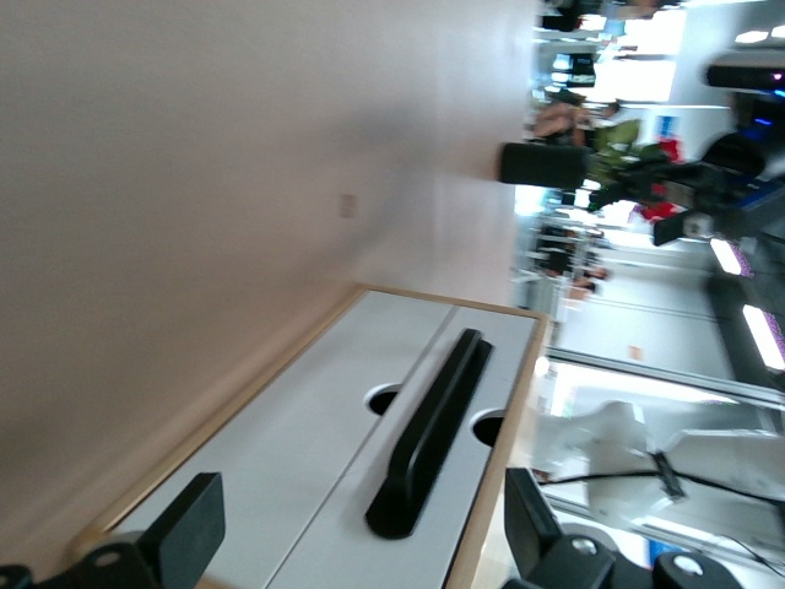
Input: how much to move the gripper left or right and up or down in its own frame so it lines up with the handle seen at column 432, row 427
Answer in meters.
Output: right 0.034 m / down 0.034 m
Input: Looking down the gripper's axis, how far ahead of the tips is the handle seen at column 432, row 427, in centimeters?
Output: 14.4 cm
